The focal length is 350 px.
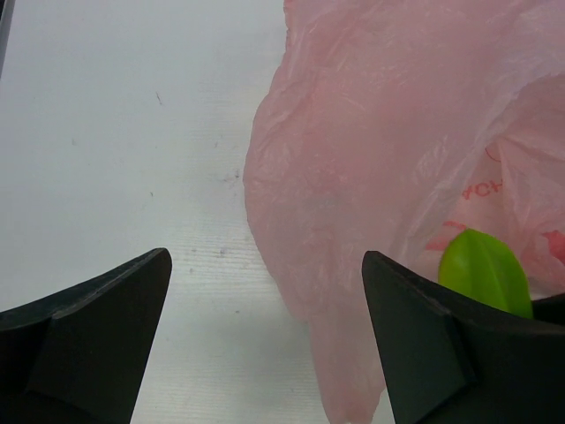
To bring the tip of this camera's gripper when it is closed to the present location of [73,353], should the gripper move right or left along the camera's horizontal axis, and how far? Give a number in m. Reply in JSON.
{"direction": "left", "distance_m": 0.043}

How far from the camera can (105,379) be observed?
0.094m

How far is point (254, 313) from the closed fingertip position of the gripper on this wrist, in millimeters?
232

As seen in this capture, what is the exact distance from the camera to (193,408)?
33.8 centimetres

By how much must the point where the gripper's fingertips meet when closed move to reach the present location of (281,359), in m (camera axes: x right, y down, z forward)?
(0.005, 0.130, 0.207)

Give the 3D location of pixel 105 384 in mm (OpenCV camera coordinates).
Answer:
(-48, 46, 94)

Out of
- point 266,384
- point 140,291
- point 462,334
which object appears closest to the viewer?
point 462,334

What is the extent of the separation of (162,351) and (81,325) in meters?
0.295

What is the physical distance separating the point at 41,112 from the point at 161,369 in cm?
31.6

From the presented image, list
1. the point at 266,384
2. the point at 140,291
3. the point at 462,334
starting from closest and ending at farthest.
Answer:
the point at 462,334, the point at 140,291, the point at 266,384

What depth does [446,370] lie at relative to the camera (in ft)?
0.248

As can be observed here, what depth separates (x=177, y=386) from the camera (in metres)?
0.341

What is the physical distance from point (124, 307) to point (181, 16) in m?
0.454

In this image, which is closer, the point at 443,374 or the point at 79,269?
the point at 443,374

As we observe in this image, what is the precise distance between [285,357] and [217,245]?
5.42 inches

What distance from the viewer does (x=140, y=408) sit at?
33.1cm

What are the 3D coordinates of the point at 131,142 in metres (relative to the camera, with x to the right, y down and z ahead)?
(-0.171, -0.084, 0.397)

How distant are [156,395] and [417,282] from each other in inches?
12.77

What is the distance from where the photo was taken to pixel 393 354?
0.360 ft

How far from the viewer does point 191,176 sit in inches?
15.58

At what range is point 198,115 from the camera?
0.415 metres

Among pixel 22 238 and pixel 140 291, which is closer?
pixel 140 291

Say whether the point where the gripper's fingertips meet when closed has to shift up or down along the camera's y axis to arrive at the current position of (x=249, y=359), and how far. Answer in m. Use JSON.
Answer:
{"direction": "down", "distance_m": 0.129}

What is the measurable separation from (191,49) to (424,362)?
1.488 feet

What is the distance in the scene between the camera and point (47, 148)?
1.259 ft

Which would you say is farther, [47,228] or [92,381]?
[47,228]

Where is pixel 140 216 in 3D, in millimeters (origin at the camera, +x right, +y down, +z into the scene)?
(-153, 1, 378)
